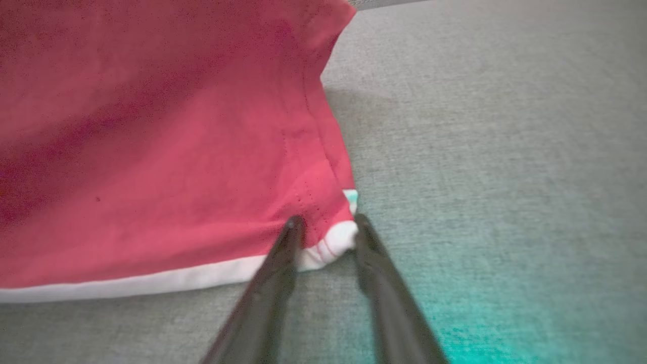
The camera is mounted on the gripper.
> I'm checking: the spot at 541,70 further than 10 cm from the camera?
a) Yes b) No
a
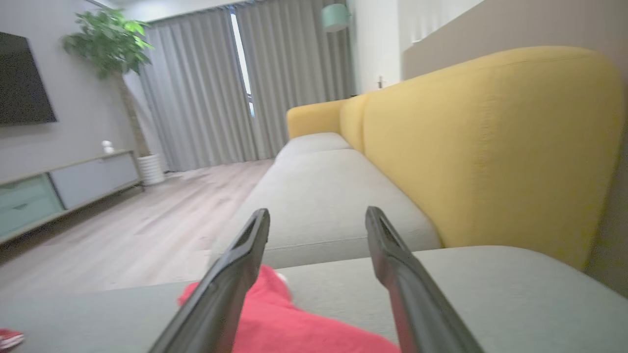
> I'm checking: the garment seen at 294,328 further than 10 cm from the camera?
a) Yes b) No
a
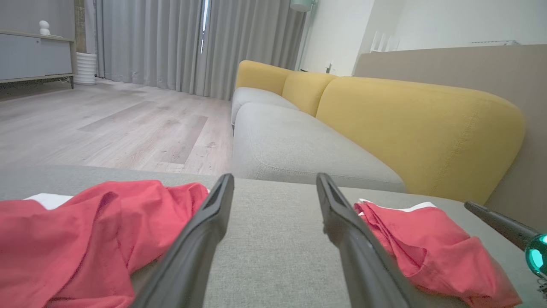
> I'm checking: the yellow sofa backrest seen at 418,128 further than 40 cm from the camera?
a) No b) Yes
b
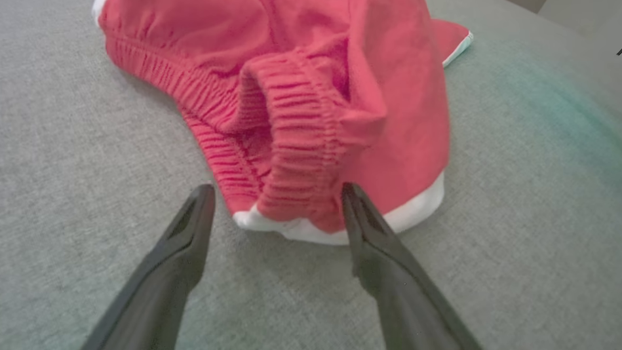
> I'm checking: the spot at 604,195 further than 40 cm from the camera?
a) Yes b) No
b
